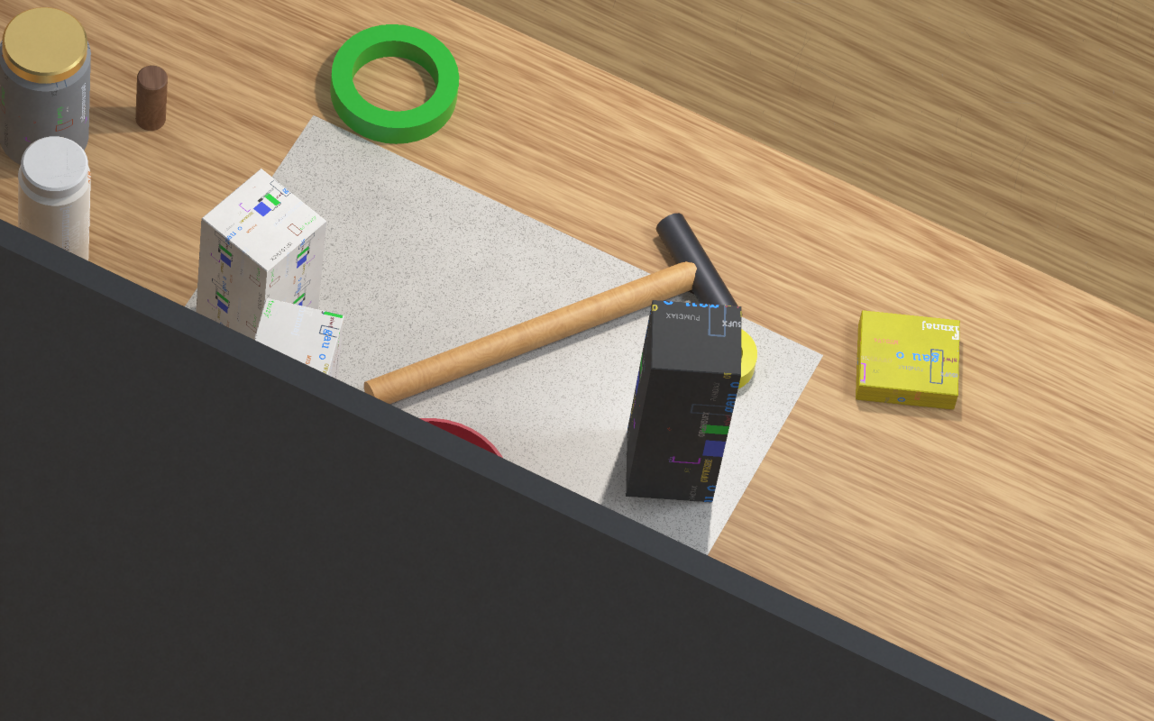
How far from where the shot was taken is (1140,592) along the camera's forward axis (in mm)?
4307

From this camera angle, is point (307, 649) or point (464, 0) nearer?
point (307, 649)

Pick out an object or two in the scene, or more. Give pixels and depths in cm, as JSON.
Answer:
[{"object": "jar", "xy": [56, 194], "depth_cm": 425.2}]

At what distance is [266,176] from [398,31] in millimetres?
330

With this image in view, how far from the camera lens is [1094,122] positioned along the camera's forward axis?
535.4 centimetres

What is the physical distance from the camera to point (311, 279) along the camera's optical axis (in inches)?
168.29

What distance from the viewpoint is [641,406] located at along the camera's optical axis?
4.212 meters

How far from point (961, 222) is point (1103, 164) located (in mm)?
172

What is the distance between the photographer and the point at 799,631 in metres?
3.573

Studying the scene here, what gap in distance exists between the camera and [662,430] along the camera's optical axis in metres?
4.220

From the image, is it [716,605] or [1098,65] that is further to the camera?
[1098,65]

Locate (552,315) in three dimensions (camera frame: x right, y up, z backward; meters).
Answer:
(-0.021, 0.038, -4.371)

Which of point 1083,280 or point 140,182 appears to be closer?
point 140,182

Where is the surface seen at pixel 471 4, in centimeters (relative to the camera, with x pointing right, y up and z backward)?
(-11.1, 37.2, -536.1)

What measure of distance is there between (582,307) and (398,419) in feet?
2.510

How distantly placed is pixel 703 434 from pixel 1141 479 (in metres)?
0.405

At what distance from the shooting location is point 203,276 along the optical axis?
4.273 m

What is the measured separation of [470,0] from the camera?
5363 millimetres
